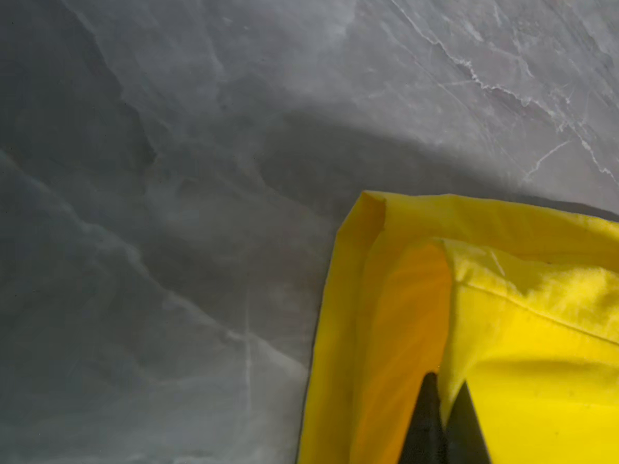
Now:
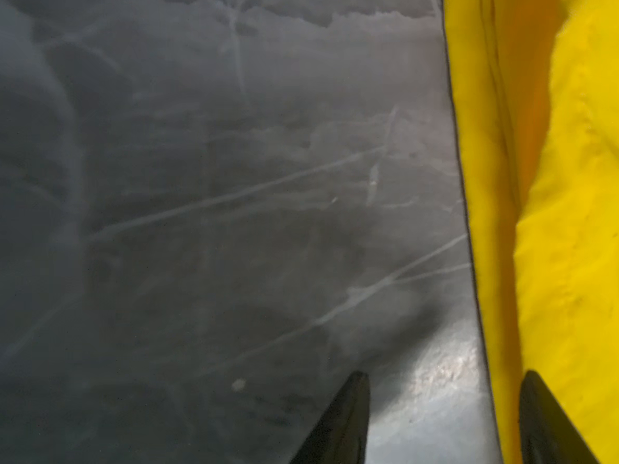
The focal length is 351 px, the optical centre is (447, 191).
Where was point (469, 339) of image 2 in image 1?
out of view
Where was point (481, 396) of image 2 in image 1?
out of view
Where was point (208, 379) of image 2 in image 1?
out of view
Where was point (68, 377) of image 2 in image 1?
out of view
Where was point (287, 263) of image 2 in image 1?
out of view
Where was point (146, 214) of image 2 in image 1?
out of view
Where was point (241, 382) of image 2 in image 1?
out of view
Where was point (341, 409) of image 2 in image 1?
on the gripper
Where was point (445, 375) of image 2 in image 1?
out of view
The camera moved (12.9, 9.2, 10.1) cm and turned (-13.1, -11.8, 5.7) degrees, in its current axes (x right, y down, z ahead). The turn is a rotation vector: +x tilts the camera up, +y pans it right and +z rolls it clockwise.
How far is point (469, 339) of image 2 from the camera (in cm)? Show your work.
Same point in image 1: out of view, so can't triangulate
Estimated depth ~ 11.9 cm
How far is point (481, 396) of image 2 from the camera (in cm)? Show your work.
Same point in image 1: out of view, so can't triangulate
Estimated depth ~ 12.1 cm
